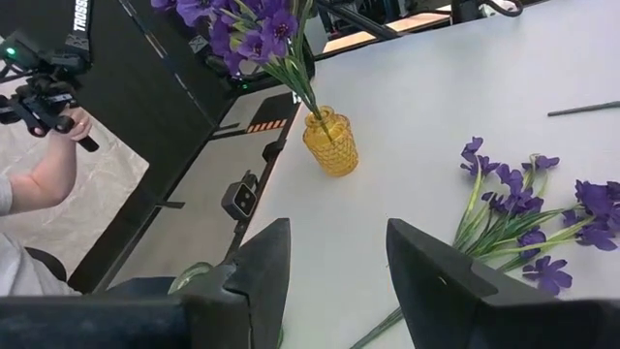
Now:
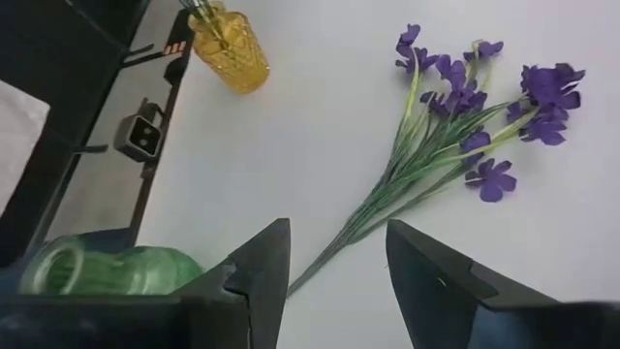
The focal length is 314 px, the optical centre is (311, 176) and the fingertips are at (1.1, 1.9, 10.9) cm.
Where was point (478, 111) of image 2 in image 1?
[534, 213]
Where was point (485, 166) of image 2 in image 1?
[542, 262]
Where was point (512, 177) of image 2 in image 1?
[568, 275]
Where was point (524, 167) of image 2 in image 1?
[580, 267]
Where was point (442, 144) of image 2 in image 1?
[501, 237]
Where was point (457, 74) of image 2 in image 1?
[515, 180]
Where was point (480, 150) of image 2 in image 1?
[536, 246]
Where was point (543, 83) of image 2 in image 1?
[596, 197]
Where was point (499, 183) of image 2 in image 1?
[555, 279]
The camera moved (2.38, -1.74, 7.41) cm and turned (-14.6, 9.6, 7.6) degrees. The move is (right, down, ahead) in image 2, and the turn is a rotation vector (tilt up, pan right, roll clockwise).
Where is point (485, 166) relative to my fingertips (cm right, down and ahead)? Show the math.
Same point in image 1: (542, 262)
Lens distortion: small, but the shift is too small to rely on once the turn is undone
Depth by eye ≈ 25.7 cm
Right of the camera ≈ 14.4 cm
Down from the camera ≈ -0.8 cm
Offset = (right, down, depth) − fingertips = (14.4, -0.8, 25.7) − (1.1, 1.9, 10.9) = (13.3, -2.7, 14.8) cm
Between the fingers? no
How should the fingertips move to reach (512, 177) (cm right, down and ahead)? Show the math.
Same point in image 1: (568, 275)
Lens distortion: small
Without the rotation = (568, 275) rotated by (14.6, -9.6, -7.6) degrees = (488, 160)
Disparity in x = 488 − 512 = -24 px
Pixels from centre = 488 − 311 = 177 px
Depth = (focal length × move right − pixels from centre × move ahead) / disparity = (314 × 2.38 − 177 × 7.41) / (-24) = (747.32 − 1311.57) / (-24) = -564.25 / (-24) = 23.5 cm
Right of the camera ≈ 15.2 cm
Down from the camera ≈ 0.1 cm
Offset = (right, down, depth) − fingertips = (15.2, 0.1, 23.5) − (1.1, 1.9, 10.9) = (14.1, -1.8, 12.6) cm
Between the fingers? no
